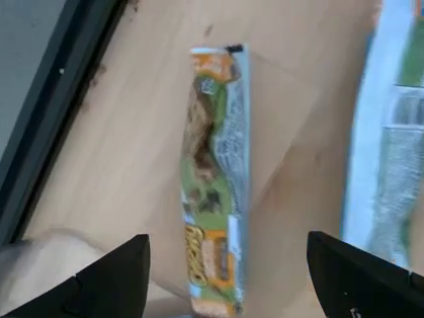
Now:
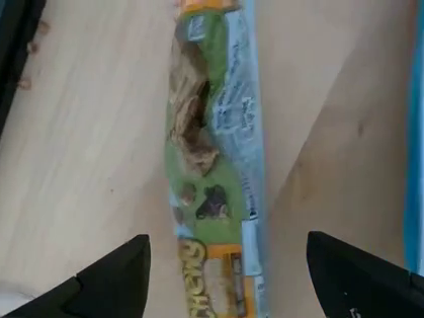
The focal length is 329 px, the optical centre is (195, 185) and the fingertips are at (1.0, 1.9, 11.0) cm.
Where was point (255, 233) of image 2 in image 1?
[237, 225]
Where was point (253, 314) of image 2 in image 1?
[232, 280]
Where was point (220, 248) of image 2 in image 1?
[213, 233]
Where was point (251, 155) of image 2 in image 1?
[239, 172]
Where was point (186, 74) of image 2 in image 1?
[199, 112]
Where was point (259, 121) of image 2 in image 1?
[247, 149]
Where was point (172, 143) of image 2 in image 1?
[186, 160]
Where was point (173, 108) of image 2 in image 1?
[189, 135]
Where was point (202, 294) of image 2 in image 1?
[198, 263]
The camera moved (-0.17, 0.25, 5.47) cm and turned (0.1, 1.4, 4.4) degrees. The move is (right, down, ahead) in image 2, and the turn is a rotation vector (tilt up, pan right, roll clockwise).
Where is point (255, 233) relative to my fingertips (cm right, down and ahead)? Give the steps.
Same point in image 1: (237, 225)
Lens distortion: small
With the camera's turn undone = (237, 225) rotated by (-0.1, -1.4, -4.4) degrees = (232, 222)
Shift in x = 232 - 255 = -23 px
Pixels from centre = 232 - 195 = 37 px
Depth = (focal length · move right - pixels from centre · move ahead) / shift = (329 · (-0.17) - 37 · 5.47) / (-23) = (-55.93 - 202.39) / (-23) = -258.32 / (-23) = 11.2 cm
Right of the camera = (x - centre x) · depth / focal length = (255 - 195) · 11.2 / 329 = 2.0 cm
Down from the camera = (y - centre y) · depth / focal length = (233 - 185) · 11.2 / 329 = 1.6 cm
From the fingertips = (right, down, depth) - fingertips = (2.0, 1.6, 11.2) - (1.0, 1.9, 11.0) = (1.0, -0.3, 0.2) cm
If I closed now, would that point be between the fingertips? yes
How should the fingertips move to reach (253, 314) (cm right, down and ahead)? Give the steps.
Same point in image 1: (232, 280)
Lens distortion: small
With the camera's turn undone = (232, 280) rotated by (-0.1, -1.4, -4.4) degrees = (231, 278)
Shift in y = 278 - 314 = -36 px
Pixels from centre = 278 - 185 = 93 px
Depth = (focal length · move down - pixels from centre · move ahead) / shift = (329 · 0.25 - 93 · 5.47) / (-36) = (82.25 - 508.71) / (-36) = -426.46 / (-36) = 11.8 cm
Right of the camera = (x - centre x) · depth / focal length = (253 - 195) · 11.8 / 329 = 2.1 cm
Down from the camera = (y - centre y) · depth / focal length = (314 - 185) · 11.8 / 329 = 4.6 cm
From the fingertips = (right, down, depth) - fingertips = (2.1, 4.6, 11.8) - (1.0, 1.9, 11.0) = (1.1, 2.7, 0.8) cm
If I closed now, would that point be between the fingertips? no
